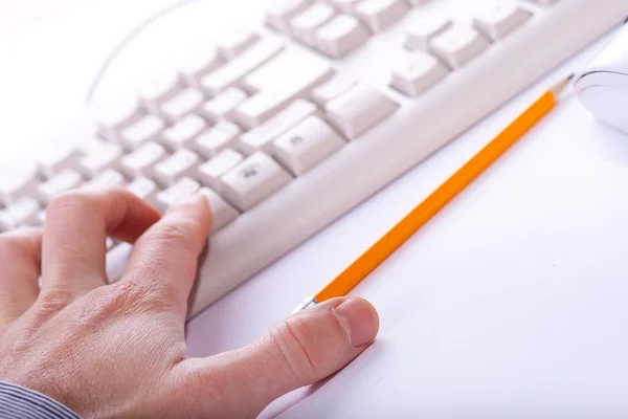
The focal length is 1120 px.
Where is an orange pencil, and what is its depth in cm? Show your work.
Pixel: (436, 200)
Opposite edges: (294, 311), (570, 79)
Size in the image = sqrt((570 - 294)^2 + (311 - 79)^2) = 361 px
Physical size: about 13.2 cm
Depth = focal length * physical size / size in the image = 1120 * 13.2 / 361 = 41.0 cm
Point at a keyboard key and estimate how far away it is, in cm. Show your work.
Pixel: (286, 88)
Opposite edges: (238, 122), (323, 60)
Size in the image = sqrt((323 - 238)^2 + (122 - 60)^2) = 105 px
Physical size: about 4.3 cm
Depth = focal length * physical size / size in the image = 1120 * 4.3 / 105 = 45.9 cm
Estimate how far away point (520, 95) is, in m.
0.445
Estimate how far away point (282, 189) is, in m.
0.435
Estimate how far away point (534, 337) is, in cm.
35.4
